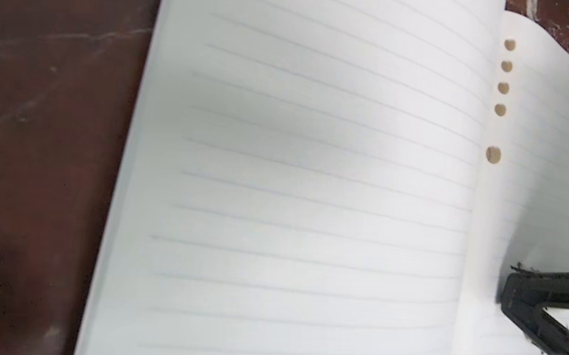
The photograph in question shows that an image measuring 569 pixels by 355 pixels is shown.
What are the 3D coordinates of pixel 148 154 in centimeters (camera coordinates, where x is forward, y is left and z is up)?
(12.5, 3.5, 0.6)

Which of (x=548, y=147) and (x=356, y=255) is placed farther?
(x=548, y=147)

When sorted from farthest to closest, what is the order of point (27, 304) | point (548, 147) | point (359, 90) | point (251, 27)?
point (548, 147) > point (359, 90) > point (251, 27) > point (27, 304)

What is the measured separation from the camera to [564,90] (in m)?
0.237

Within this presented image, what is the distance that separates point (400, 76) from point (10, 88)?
0.409 feet

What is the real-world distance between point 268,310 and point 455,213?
0.093 meters

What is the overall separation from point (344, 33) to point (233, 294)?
0.087 metres

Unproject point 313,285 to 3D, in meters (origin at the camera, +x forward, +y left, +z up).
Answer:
(0.158, -0.010, -0.032)

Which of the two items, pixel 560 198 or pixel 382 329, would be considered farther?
pixel 560 198

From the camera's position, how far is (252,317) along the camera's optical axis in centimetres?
14.7

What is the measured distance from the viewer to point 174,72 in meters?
0.126

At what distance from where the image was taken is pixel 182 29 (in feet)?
0.411

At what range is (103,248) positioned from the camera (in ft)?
0.400

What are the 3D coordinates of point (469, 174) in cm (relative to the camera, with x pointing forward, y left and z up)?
(19.8, -8.1, 0.2)

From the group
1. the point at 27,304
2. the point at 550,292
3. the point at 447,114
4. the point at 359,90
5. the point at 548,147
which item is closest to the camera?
the point at 27,304

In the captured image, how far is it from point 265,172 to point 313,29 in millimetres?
46

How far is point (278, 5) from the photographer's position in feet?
0.459

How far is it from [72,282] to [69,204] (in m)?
0.018

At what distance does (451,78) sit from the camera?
0.613 ft

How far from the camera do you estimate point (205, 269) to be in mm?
137

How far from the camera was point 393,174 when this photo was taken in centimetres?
17.3

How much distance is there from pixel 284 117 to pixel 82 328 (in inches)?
2.96

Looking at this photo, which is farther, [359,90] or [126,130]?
[359,90]
